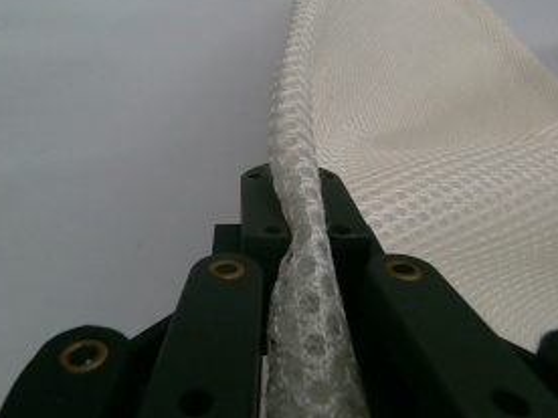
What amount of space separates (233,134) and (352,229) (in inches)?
4.53

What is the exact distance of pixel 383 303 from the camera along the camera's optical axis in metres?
0.07

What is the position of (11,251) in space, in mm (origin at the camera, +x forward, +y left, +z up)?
(139, 89, -14)

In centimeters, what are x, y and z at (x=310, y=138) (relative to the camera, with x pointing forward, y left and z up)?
(11.4, -0.8, 1.8)

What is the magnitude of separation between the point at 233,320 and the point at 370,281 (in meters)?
0.03

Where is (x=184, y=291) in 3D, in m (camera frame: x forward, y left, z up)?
(0.071, 0.015, -0.013)

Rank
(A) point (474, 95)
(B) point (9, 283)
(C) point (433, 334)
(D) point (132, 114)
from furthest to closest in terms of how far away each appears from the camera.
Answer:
(A) point (474, 95) > (D) point (132, 114) > (B) point (9, 283) > (C) point (433, 334)

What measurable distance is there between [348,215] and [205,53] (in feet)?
0.46

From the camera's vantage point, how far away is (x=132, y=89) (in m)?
0.18

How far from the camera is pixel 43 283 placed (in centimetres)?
14.0

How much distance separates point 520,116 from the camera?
0.30 m

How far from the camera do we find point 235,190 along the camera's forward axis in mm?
183

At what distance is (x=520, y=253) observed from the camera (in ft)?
0.62

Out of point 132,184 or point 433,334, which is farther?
point 132,184

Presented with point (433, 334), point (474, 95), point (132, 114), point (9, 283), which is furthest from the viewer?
point (474, 95)

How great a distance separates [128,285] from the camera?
0.15 m

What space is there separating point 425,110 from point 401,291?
209 mm

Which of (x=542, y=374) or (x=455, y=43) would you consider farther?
(x=455, y=43)

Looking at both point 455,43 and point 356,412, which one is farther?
point 455,43

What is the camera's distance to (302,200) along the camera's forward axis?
9.3 cm

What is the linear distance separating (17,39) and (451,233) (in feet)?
0.61

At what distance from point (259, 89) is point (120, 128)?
2.79 inches

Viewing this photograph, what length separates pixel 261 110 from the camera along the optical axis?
0.20m
